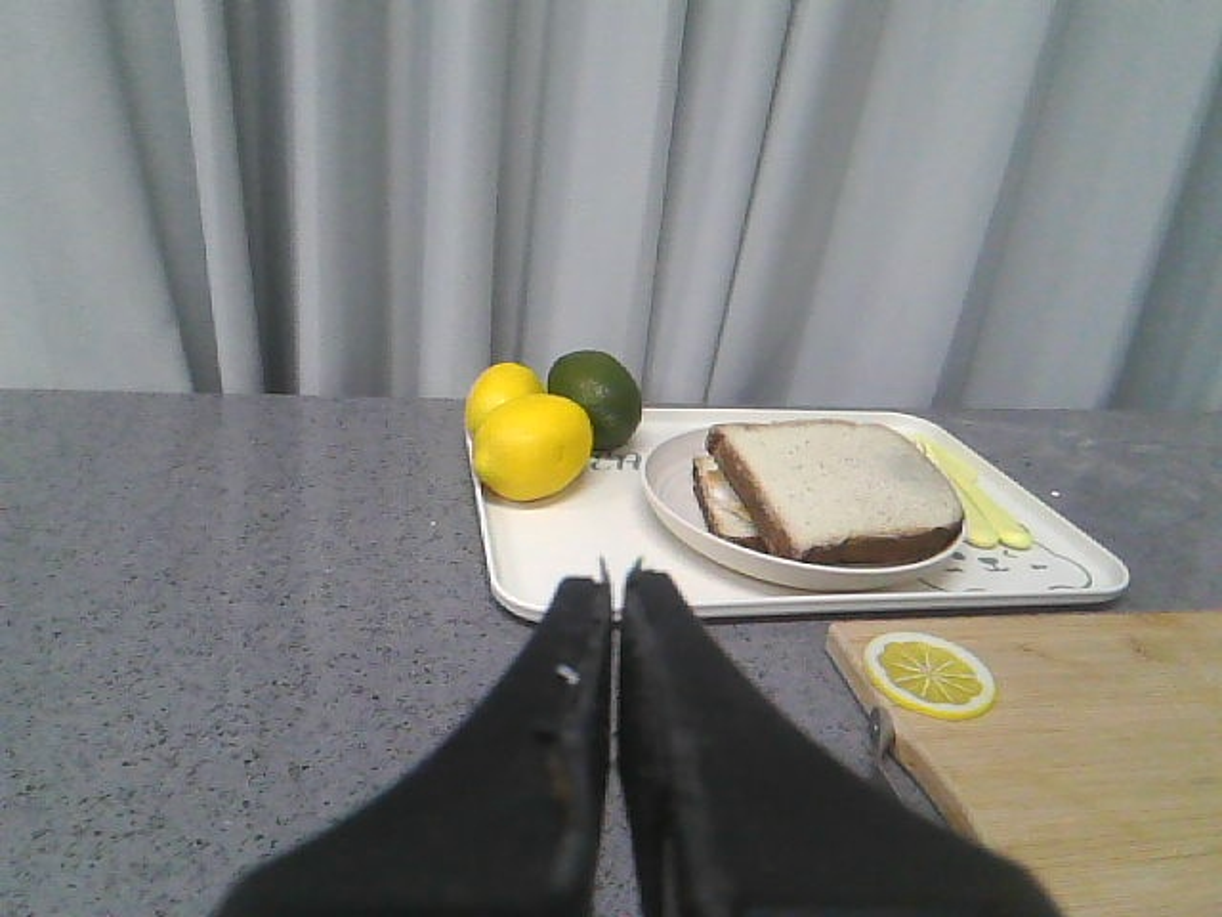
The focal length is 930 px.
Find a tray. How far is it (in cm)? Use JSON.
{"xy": [600, 524], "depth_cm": 56.1}
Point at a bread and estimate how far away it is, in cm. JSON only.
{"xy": [833, 491], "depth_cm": 53.4}
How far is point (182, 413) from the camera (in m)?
0.66
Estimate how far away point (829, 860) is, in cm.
6.1
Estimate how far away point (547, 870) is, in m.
0.06
